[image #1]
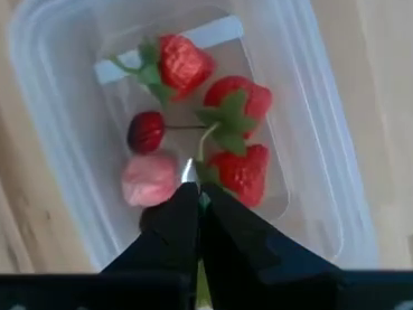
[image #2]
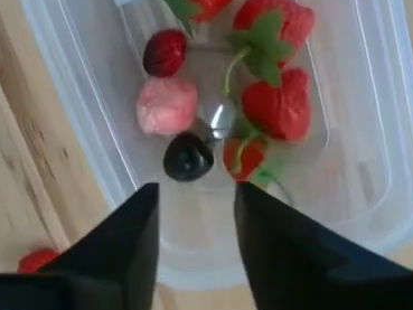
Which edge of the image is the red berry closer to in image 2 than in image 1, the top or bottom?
top
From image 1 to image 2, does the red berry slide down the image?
no
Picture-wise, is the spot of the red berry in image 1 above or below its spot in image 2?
below
